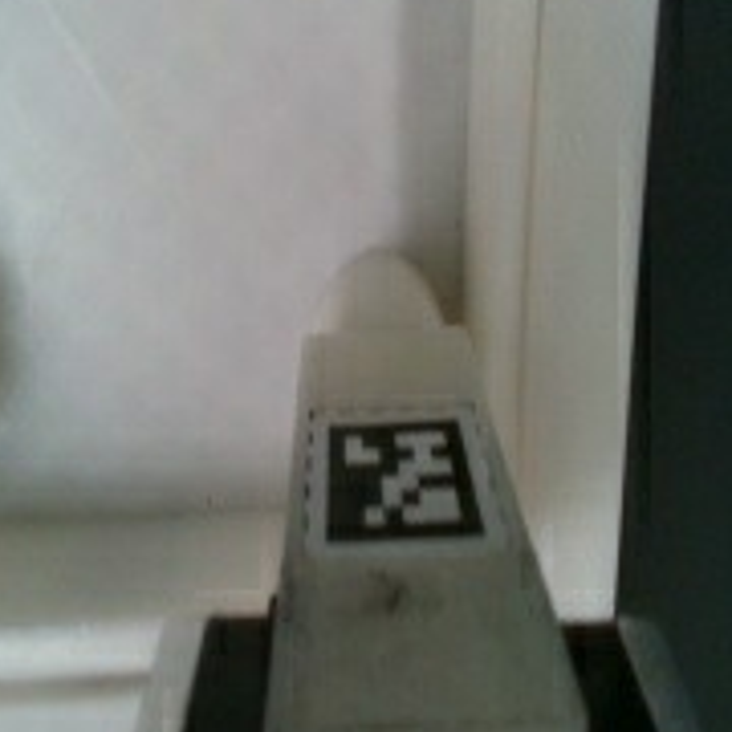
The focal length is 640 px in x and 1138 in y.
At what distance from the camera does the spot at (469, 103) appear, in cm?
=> 13.9 centimetres
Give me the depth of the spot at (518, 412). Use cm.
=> 12.7 centimetres
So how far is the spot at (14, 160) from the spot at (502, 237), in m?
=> 0.102 metres
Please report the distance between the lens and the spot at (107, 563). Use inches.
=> 5.6 inches
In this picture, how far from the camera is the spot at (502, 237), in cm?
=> 12.1 centimetres
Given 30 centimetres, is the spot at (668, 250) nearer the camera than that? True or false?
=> true
